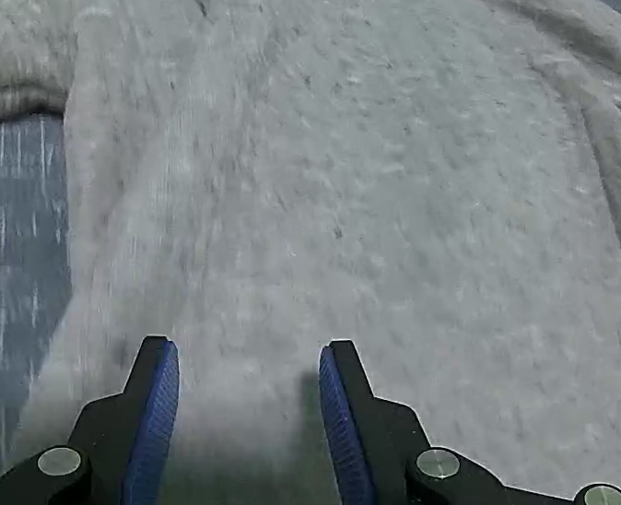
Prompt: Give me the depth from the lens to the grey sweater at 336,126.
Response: Around 19.1 cm

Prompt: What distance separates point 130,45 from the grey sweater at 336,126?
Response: Around 7.4 cm

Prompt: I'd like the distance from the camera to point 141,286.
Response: Around 13.5 cm

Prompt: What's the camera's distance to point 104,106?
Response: Around 15.0 cm

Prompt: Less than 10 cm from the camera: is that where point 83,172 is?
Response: No

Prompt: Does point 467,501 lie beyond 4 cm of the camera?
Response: Yes

